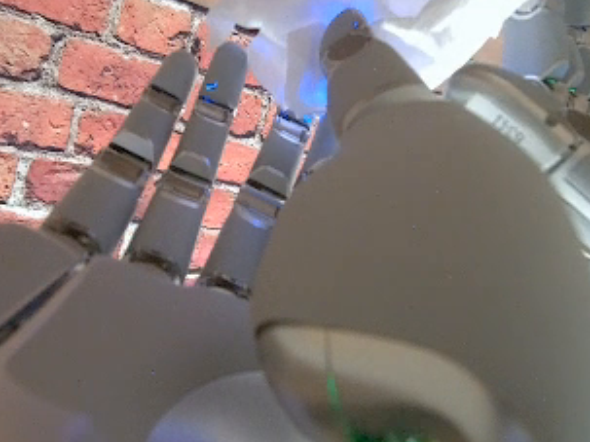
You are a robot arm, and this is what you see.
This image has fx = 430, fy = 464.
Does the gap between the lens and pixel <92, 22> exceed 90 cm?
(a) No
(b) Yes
(a)
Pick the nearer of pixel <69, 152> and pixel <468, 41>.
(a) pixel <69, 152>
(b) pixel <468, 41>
(b)
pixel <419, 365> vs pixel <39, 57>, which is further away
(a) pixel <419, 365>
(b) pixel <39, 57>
(b)
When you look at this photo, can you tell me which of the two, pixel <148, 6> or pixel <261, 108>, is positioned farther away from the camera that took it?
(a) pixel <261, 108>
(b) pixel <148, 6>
(a)
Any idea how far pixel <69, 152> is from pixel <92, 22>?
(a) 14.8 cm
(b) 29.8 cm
(a)
